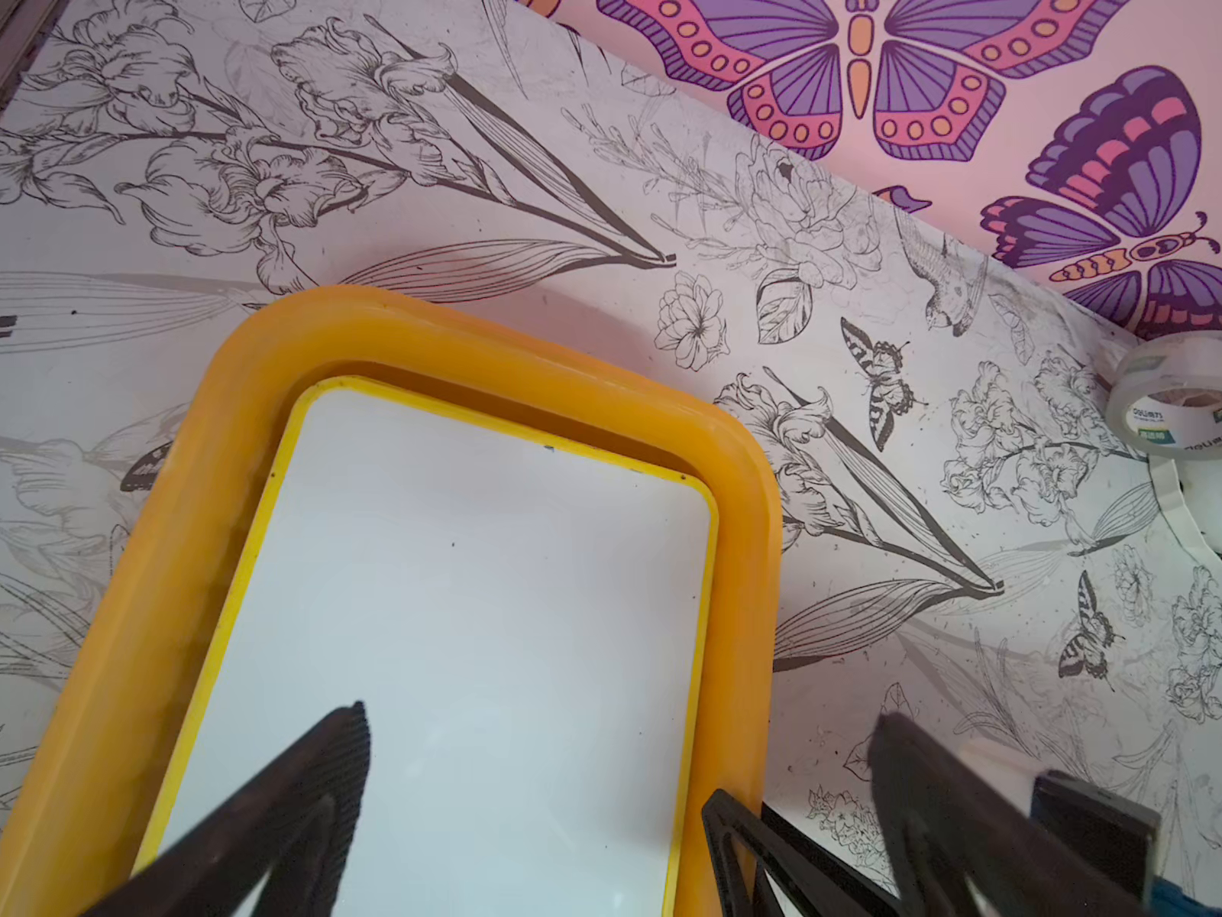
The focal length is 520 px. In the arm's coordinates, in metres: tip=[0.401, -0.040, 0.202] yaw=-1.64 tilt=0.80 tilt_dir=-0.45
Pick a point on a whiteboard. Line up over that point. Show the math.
Whiteboard: pixel (474, 565)
Where the gripper would land: (501, 654)
Gap right in the image ≈ -0.015 m
Gap up in the image ≈ 0.038 m
Image right, in the arm's axes = (cos(yaw), sin(yaw)) = (cos(-1.64), sin(-1.64)) = (-0.069, -0.998)
Image up, in the arm's axes = (-sin(yaw), cos(yaw)) = (0.998, -0.069)
Move = gap right * image right + gap up * image up = -0.015 * (-0.069, -0.998) + 0.038 * (0.998, -0.069) = (0.039, 0.012) m
New position = tip + move = (0.401, -0.040) + (0.039, 0.012) = (0.440, -0.028) m
Length of the move = sqrt(0.039^2 + 0.012^2) = 0.041 m
Lined up before moving (within 0.02 m)? 0.041 >= 0.02, so no
